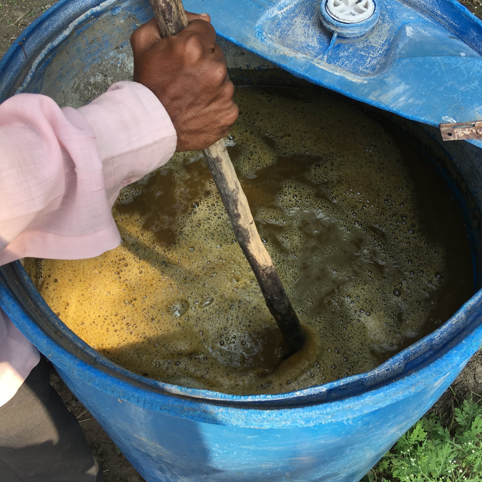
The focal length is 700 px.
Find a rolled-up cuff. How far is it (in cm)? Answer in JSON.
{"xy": [129, 133], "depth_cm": 62.2}
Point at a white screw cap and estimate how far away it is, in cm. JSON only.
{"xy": [349, 6], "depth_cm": 82.8}
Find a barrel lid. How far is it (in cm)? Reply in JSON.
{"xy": [371, 60], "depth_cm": 81.9}
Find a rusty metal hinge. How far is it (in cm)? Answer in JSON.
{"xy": [464, 130], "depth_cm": 73.4}
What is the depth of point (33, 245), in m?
0.643
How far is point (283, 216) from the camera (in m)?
1.086
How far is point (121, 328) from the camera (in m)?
0.973
